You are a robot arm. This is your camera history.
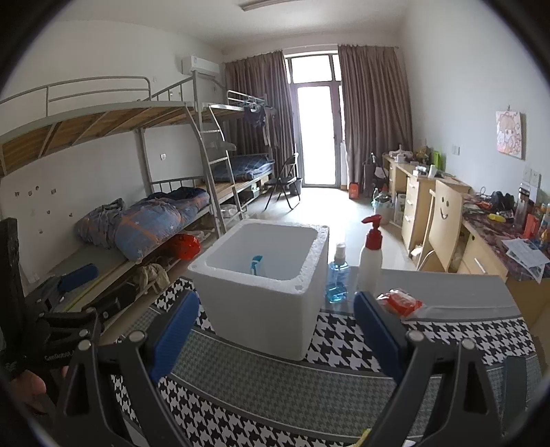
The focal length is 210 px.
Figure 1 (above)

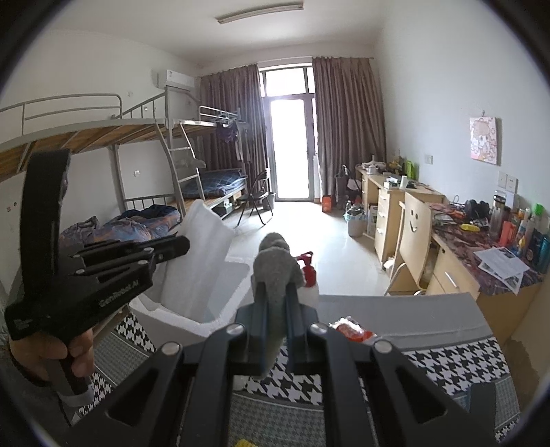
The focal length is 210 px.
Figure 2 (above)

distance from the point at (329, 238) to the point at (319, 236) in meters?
0.129

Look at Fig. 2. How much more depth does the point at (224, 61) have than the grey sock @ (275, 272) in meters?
2.814

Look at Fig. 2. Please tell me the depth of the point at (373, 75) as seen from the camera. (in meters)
2.558

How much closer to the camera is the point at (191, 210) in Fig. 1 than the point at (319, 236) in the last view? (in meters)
0.818

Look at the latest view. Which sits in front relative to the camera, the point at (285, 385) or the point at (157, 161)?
point at (285, 385)

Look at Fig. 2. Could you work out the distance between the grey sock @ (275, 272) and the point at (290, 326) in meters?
0.041

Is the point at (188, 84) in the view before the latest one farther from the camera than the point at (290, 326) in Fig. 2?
Yes

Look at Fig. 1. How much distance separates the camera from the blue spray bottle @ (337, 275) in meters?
0.378

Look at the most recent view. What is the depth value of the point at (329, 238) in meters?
2.488

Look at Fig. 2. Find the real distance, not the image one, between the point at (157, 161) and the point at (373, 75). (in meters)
3.833

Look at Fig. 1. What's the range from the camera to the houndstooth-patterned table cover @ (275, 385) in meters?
0.258

